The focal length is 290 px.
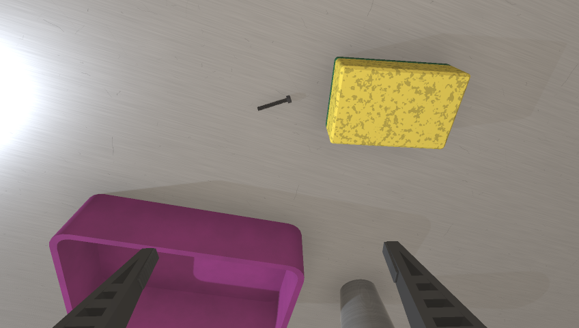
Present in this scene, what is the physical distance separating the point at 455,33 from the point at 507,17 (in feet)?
0.132

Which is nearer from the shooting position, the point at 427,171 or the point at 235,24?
the point at 235,24

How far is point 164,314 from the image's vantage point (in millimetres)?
366

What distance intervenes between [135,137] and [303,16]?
0.624 ft

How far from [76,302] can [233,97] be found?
290 millimetres

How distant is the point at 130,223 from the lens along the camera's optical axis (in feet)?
0.958

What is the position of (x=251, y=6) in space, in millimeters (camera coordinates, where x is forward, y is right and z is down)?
(229, -29, -122)

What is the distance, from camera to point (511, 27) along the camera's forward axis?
238 mm

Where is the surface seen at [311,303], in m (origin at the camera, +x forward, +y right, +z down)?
(0.420, 0.032, 0.199)

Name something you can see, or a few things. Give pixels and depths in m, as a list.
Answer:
- bolt (275, 103): 0.264 m
- cup (362, 306): 0.355 m
- sponge (393, 102): 0.231 m
- bin (179, 277): 0.383 m

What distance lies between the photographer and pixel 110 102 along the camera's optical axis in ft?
0.873

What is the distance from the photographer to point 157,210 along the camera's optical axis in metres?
0.315

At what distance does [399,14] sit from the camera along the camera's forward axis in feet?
0.763

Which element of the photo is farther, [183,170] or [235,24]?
[183,170]

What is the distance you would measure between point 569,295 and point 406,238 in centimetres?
27.8

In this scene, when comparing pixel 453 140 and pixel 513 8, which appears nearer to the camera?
pixel 513 8

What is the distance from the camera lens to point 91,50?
244 mm

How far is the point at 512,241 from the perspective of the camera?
36.1 cm
